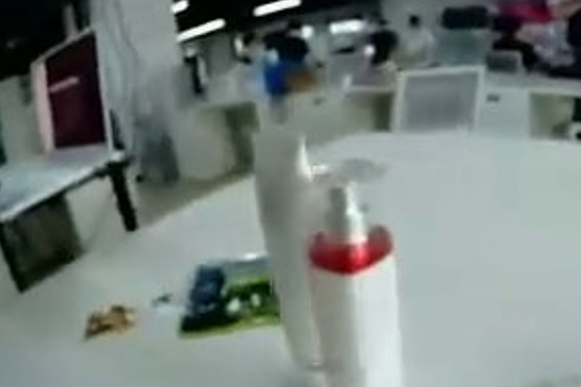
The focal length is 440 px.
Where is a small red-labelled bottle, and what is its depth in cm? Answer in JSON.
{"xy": [352, 252], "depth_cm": 21.8}
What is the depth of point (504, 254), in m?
0.450
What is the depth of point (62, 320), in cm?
45.5
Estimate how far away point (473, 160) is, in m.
0.803
